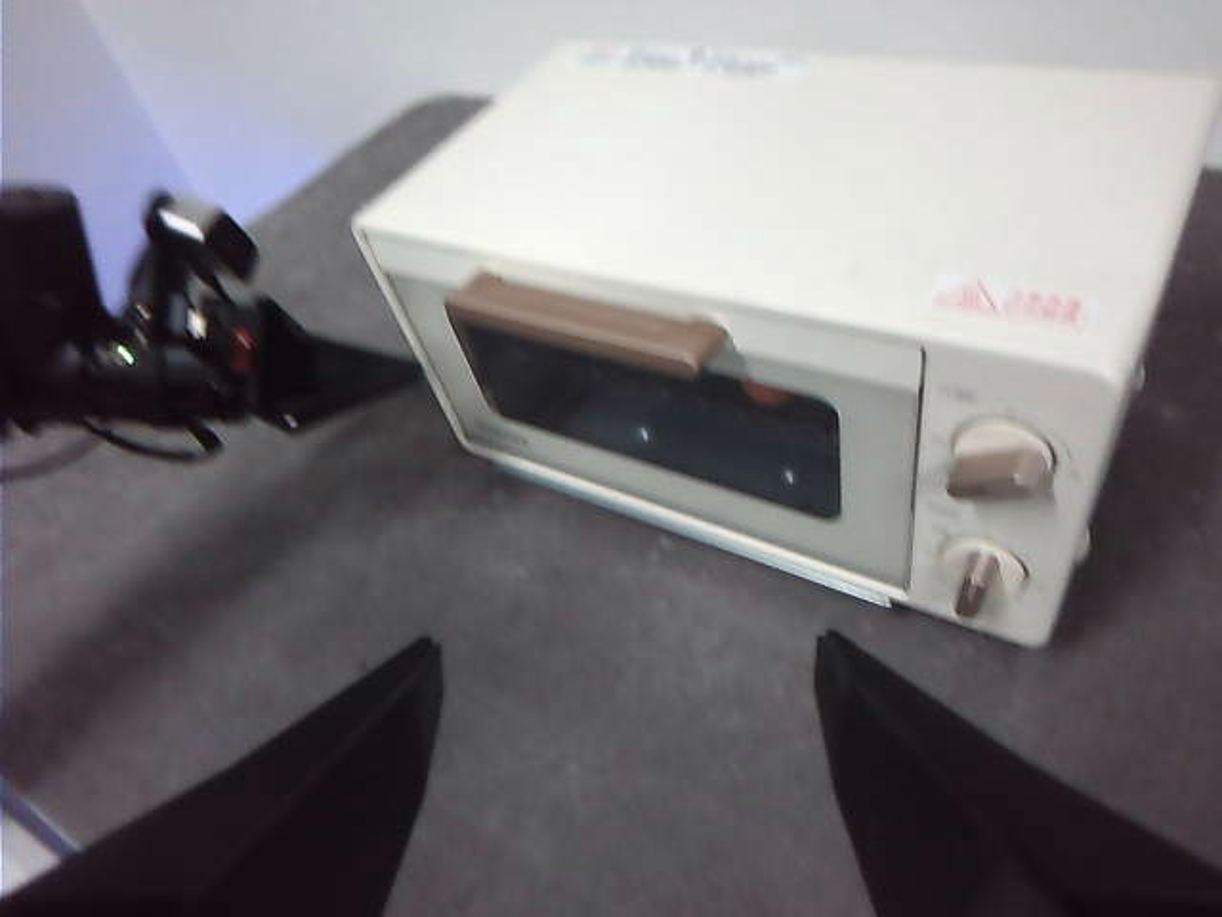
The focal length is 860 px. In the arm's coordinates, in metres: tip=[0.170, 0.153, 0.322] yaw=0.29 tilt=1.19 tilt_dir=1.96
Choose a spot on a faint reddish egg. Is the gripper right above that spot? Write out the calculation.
Faint reddish egg: pixel (764, 396)
Where the gripper would land: below the image
Error right in the image ≈ 0.025 m
Error up in the image ≈ 0.227 m
Image right, in the arm's axes = (cos(yaw), sin(yaw)) = (cos(0.29), sin(0.29)) = (0.958, 0.286)
Image up, in the arm's axes = (-sin(yaw), cos(yaw)) = (-0.286, 0.958)
Move = error right · image right + error up · image up = 0.025 · (0.958, 0.286) + 0.227 · (-0.286, 0.958) = (-0.041, 0.225) m
Target = tip + move = (0.170, 0.153) + (-0.041, 0.225) = (0.129, 0.378) m
Distance to move = √((-0.041)² + 0.225²) = 0.229 m
Lined up (within 0.02 m)? 0.229 ≥ 0.02, so no
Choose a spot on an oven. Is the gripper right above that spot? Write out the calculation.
Oven: pixel (764, 191)
Where the gripper would land: below the image
Error right in the image ≈ 0.040 m
Error up in the image ≈ 0.292 m
Image right, in the arm's axes = (cos(yaw), sin(yaw)) = (cos(0.29), sin(0.29)) = (0.958, 0.286)
Image up, in the arm's axes = (-sin(yaw), cos(yaw)) = (-0.286, 0.958)
Move = error right · image right + error up · image up = 0.040 · (0.958, 0.286) + 0.292 · (-0.286, 0.958) = (-0.045, 0.291) m
Target = tip + move = (0.170, 0.153) + (-0.045, 0.291) = (0.125, 0.444) m
Distance to move = √((-0.045)² + 0.291²) = 0.294 m
Lined up (within 0.02 m)? 0.294 ≥ 0.02, so no
